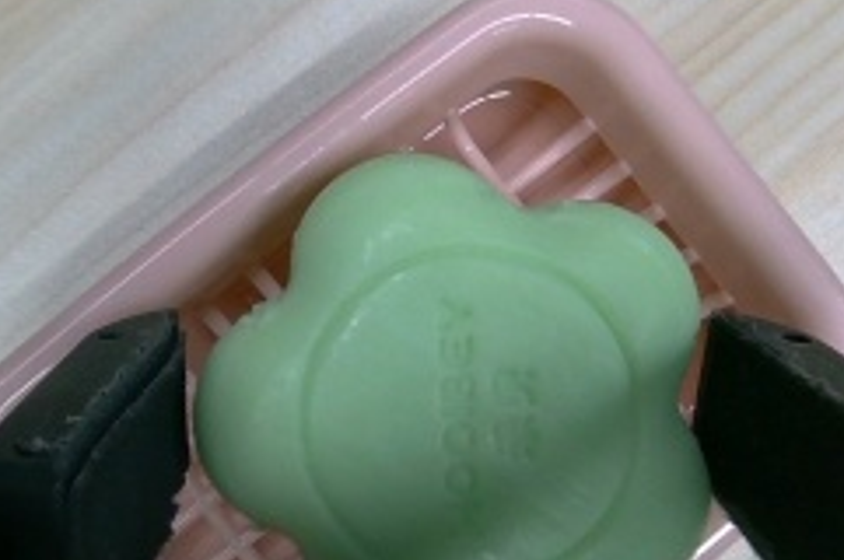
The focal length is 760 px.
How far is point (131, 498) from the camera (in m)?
0.08
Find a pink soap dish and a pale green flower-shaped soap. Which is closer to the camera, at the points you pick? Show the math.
Pink soap dish: pixel (530, 89), depth ≈ 12.5 cm
Pale green flower-shaped soap: pixel (439, 425), depth ≈ 8.8 cm
Depths: 8.8 < 12.5
Closer to the camera: pale green flower-shaped soap
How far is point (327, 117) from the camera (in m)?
0.11
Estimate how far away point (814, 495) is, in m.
0.07
